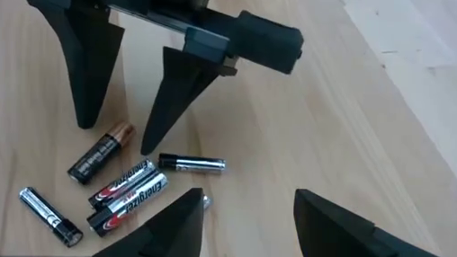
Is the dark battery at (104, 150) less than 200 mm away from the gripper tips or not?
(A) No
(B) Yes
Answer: B
